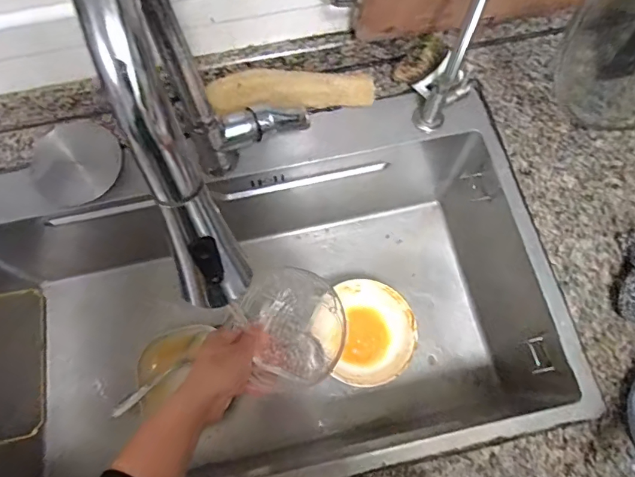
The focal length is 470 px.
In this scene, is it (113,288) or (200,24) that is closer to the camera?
(200,24)

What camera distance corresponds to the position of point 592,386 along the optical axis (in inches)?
20.42

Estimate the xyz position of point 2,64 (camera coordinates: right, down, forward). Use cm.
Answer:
(-41.4, -22.8, 61.7)

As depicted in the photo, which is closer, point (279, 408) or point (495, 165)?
point (495, 165)

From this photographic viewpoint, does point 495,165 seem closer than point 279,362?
No

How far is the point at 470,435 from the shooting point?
508 mm

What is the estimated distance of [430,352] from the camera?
749 mm

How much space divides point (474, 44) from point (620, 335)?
43.0 cm

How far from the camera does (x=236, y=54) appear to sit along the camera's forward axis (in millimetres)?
609

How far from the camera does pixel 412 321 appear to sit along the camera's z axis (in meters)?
0.690

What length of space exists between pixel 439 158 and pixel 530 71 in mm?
174

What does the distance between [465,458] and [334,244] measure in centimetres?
40.6

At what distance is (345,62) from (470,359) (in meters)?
0.480

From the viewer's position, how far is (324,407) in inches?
28.56

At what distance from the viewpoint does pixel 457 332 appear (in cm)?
74.5

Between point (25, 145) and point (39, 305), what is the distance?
22.4 cm

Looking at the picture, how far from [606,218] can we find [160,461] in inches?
22.54

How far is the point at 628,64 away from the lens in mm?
628

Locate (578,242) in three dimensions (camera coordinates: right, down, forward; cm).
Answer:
(32.1, 0.6, 57.7)

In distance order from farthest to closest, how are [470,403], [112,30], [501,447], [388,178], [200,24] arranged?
[388,178]
[470,403]
[200,24]
[501,447]
[112,30]

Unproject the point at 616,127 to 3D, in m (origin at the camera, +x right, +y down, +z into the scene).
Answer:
(0.403, -0.150, 0.634)

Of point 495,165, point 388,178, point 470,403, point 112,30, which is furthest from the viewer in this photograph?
point 388,178

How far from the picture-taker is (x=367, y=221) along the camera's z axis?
824 millimetres
